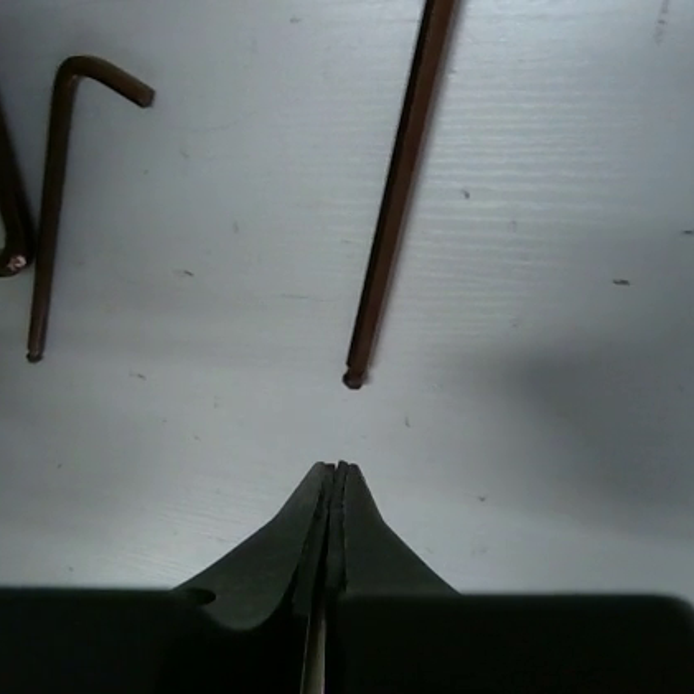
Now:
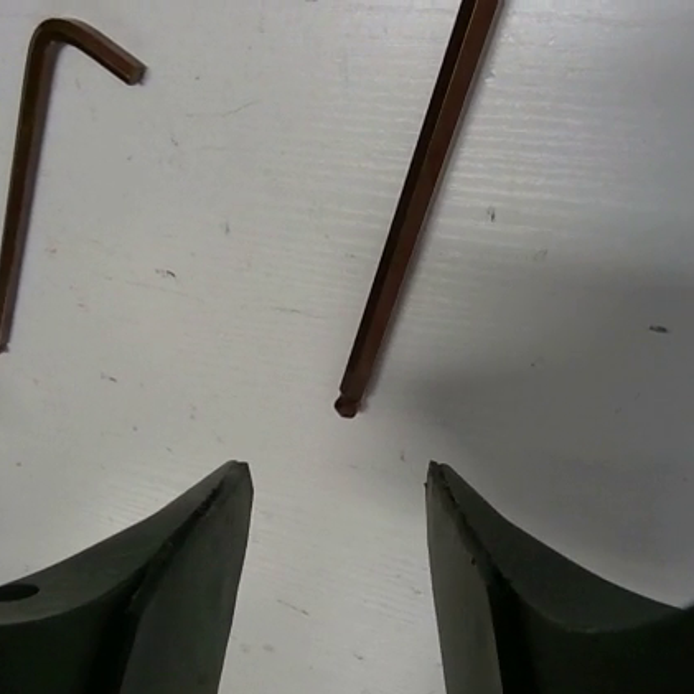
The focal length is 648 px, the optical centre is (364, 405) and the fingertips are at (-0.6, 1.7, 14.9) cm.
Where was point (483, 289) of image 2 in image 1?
[464, 261]
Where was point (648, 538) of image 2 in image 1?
[634, 477]
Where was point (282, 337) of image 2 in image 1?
[291, 321]
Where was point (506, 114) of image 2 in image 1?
[470, 104]
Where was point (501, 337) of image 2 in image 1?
[484, 303]
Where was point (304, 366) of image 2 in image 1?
[312, 346]
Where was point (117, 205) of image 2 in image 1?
[137, 215]
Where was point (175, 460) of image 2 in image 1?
[204, 448]
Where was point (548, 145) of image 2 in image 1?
[508, 128]
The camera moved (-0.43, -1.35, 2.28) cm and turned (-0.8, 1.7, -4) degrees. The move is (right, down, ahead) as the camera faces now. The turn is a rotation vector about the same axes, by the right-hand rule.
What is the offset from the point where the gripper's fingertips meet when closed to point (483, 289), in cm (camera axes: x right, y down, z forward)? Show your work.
In image 1: (464, 261)
Lens distortion: small
Without the rotation = (464, 261) rotated by (0.8, -1.7, 4) degrees = (455, 259)
Disparity in y = 259 - 289 = -30 px
Pixels from centre = 259 - 405 = -146 px
Depth = (focal length * move down - pixels from centre * move ahead) / disparity = (648 * (-1.35) - (-146) * 2.28) / (-30) = (-874.8 - (-332.88)) / (-30) = -541.92 / (-30) = 18.1 cm
Right of the camera = (x - centre x) * depth / focal length = (483 - 364) * 18.1 / 648 = 3.3 cm
Down from the camera = (y - centre y) * depth / focal length = (289 - 405) * 18.1 / 648 = -3.2 cm
From the fingertips = (right, down, depth) - fingertips = (3.3, -3.2, 18.1) - (-0.6, 1.7, 14.9) = (3.9, -4.9, 3.2) cm
Between the fingers? no
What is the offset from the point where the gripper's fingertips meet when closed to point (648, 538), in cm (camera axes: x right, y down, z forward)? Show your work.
In image 1: (634, 477)
Lens distortion: small
Without the rotation = (634, 477) rotated by (0.8, -1.7, 4) degrees = (606, 485)
Disparity in y = 485 - 538 = -53 px
Pixels from centre = 485 - 405 = 80 px
Depth = (focal length * move down - pixels from centre * move ahead) / disparity = (648 * (-1.35) - 80 * 2.28) / (-53) = (-874.8 - 182.4) / (-53) = -1057.2 / (-53) = 19.9 cm
Right of the camera = (x - centre x) * depth / focal length = (648 - 364) * 19.9 / 648 = 8.7 cm
Down from the camera = (y - centre y) * depth / focal length = (538 - 405) * 19.9 / 648 = 4.1 cm
From the fingertips = (right, down, depth) - fingertips = (8.7, 4.1, 19.9) - (-0.6, 1.7, 14.9) = (9.3, 2.4, 5.0) cm
Between the fingers? no
